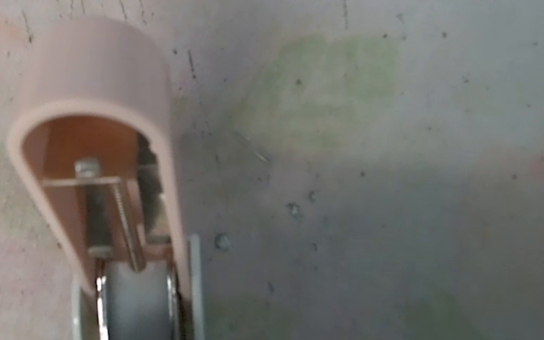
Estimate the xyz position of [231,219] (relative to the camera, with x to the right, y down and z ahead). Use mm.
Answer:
(-11, 12, 124)

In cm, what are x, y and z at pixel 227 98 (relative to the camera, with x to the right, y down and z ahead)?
(-1.3, -1.8, 12.7)

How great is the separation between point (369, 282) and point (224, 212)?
0.037 m

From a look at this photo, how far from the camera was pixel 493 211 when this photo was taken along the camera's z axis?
134 mm

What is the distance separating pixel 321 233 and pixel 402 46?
0.165 ft

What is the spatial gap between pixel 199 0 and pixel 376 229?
0.234 ft

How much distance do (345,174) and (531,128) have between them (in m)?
0.045

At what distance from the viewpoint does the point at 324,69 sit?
13.1 centimetres

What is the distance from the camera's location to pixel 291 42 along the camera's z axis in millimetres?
131

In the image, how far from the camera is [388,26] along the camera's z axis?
0.442ft

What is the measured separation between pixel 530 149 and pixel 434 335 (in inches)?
1.89

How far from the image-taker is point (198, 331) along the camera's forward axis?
0.318 feet

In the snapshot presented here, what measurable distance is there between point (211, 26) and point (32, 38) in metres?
0.052

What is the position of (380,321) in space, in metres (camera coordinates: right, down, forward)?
(0.023, 0.032, 0.127)

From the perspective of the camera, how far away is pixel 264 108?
0.128m

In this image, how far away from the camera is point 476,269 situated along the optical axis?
13.2 centimetres

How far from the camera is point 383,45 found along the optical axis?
0.134 m

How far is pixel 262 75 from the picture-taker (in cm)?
12.9
